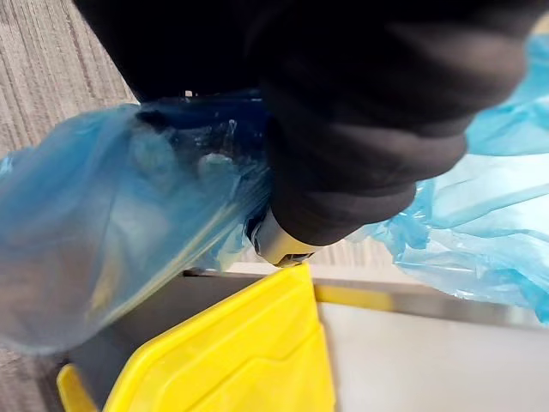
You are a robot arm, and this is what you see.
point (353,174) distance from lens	6 cm
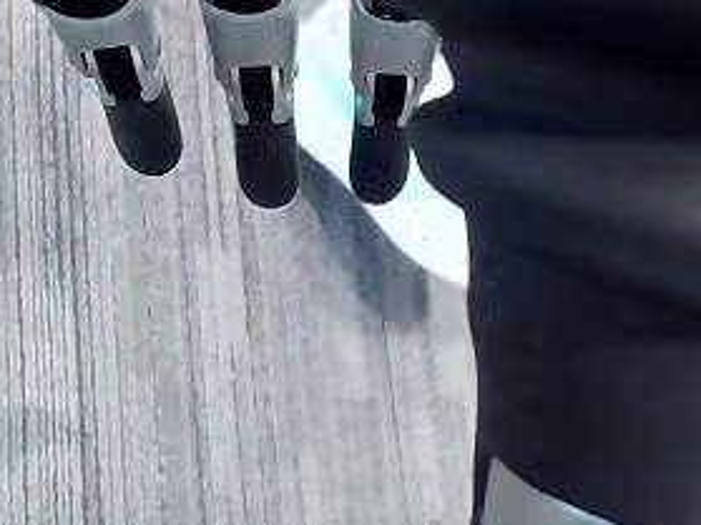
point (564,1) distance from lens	5 cm
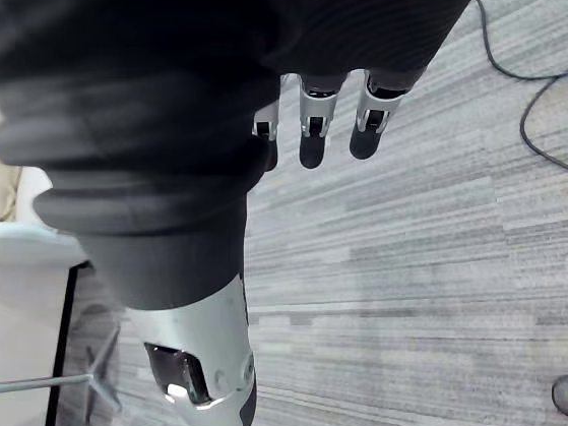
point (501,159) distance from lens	58 cm
